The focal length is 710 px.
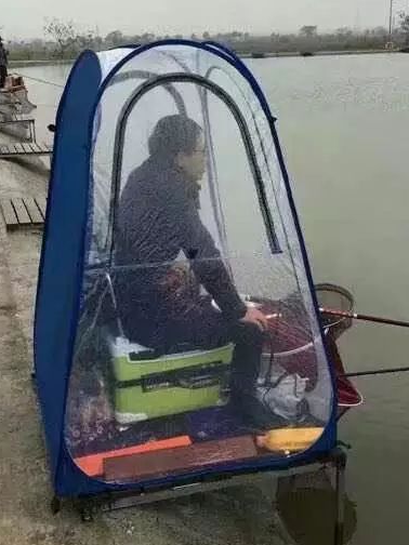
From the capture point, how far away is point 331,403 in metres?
3.18

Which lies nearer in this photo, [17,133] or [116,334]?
[116,334]

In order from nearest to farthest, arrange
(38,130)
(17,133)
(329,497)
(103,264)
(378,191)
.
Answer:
1. (103,264)
2. (329,497)
3. (378,191)
4. (17,133)
5. (38,130)

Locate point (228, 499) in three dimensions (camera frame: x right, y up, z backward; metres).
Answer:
(0.11, -1.07, -3.43)

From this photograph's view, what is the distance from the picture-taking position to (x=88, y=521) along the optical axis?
3085mm

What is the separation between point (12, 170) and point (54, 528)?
359 inches

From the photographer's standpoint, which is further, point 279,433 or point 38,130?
point 38,130

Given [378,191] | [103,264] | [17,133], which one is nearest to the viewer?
[103,264]

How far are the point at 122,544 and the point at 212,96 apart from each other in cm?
194

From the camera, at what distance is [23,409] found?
398 cm

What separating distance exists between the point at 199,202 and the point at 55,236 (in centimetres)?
87

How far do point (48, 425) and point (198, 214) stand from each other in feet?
3.99

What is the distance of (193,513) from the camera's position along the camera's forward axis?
10.7 feet

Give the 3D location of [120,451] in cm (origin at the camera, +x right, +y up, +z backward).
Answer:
(-36, -76, -303)

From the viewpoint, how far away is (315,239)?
349 inches

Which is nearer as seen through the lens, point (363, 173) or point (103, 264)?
point (103, 264)

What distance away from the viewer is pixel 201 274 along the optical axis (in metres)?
3.09

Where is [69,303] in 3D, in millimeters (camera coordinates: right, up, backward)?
(-584, -133, -3046)

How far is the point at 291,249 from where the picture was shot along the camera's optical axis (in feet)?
10.2

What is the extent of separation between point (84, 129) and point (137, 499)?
1.57 m

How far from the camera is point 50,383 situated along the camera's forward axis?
10.9 feet

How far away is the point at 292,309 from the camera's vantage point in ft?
10.4

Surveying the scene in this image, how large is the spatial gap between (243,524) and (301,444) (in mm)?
474
